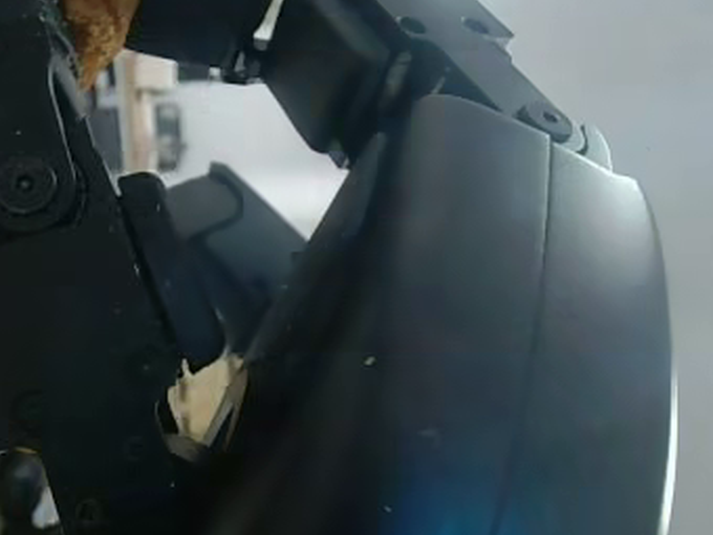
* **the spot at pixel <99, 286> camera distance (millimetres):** 70
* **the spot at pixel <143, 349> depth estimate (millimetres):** 70
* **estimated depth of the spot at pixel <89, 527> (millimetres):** 66
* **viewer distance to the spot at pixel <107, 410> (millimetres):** 68
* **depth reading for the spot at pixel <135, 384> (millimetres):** 69
